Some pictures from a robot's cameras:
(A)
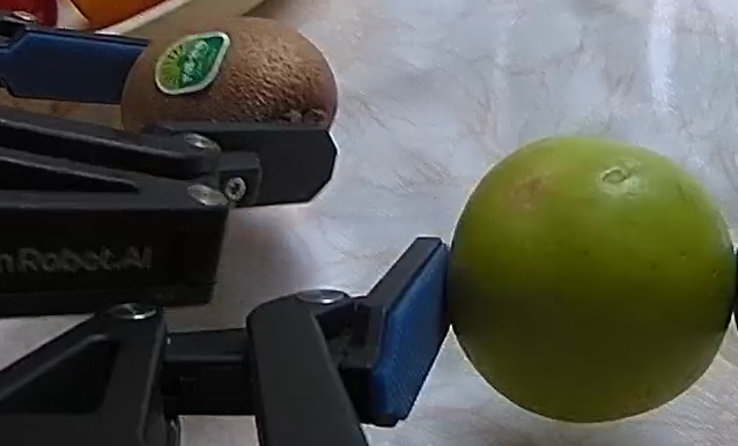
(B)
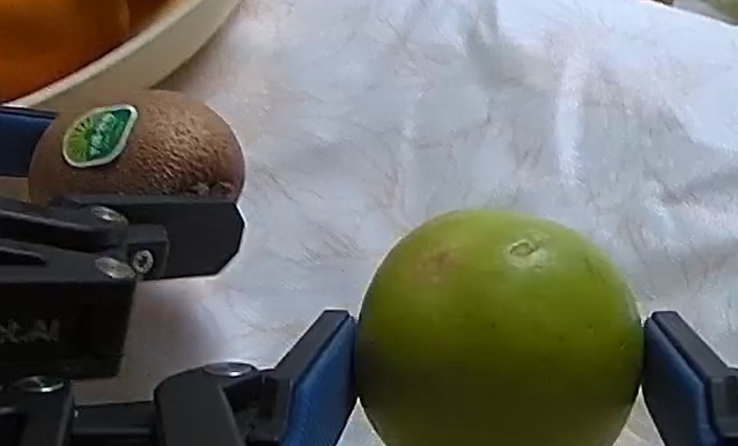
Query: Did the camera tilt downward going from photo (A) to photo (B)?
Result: No.
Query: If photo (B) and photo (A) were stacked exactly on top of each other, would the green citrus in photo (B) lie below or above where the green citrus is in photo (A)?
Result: Below.
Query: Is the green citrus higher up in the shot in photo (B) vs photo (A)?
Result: No.
